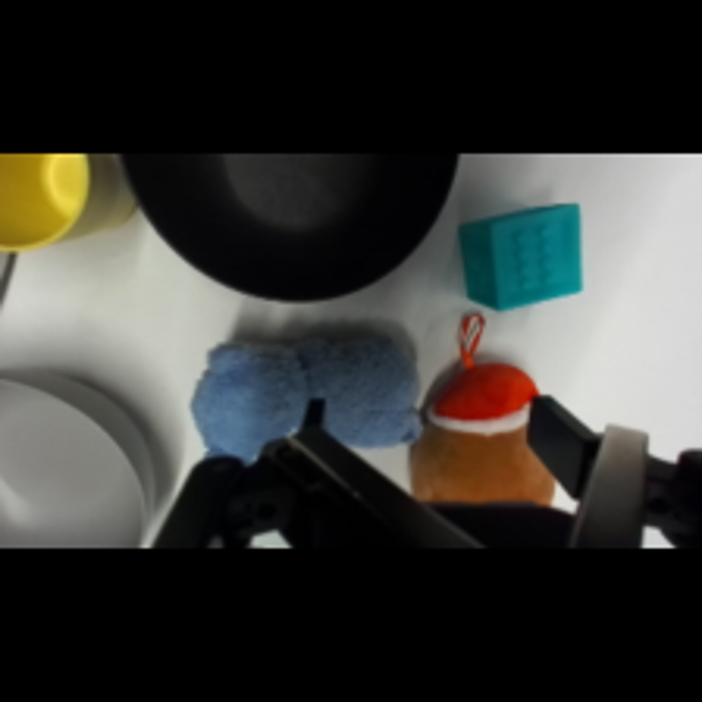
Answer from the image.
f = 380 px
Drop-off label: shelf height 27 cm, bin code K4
The black bowl at pixel (289, 220) is how far from the spot at pixel (79, 408)?
Answer:
Somewhere around 17.2 cm.
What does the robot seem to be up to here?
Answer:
Possibly picking up a soft toy
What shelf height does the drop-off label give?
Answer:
27 cm
Is the spot at pixel (79, 408) nearer the camera than the black bowl at pixel (289, 220), or is it the reverse?
Answer:
The spot at pixel (79, 408) sits closer.
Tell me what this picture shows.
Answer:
A gripper hovers over a white surface holding soft toys, a teal block, a black bowl-like vessel, a yellow container and a round grey item.
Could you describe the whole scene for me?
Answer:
A dark gripper reaches over a white surface with two soft, plush-looking items in front of it, one fuzzy and blue, the other brown with a red and white top and a red loop. Behind them are a round black bowl or pan and a teal block with raised bumps. A yellow cup-like container and a round pale grey item sit along the left side.
How far does the camera sit from the spot at pixel (477, 396)?
Answer:
That's 25.8 cm.
